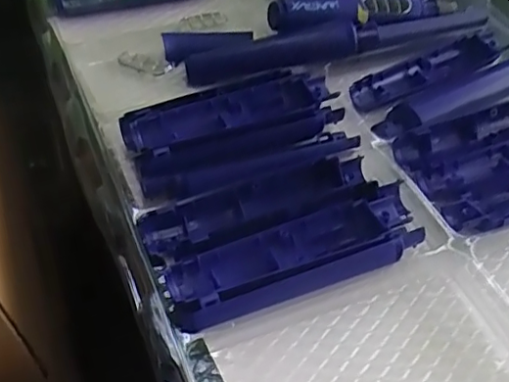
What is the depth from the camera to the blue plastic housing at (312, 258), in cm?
38.9
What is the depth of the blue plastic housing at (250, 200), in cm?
41.8
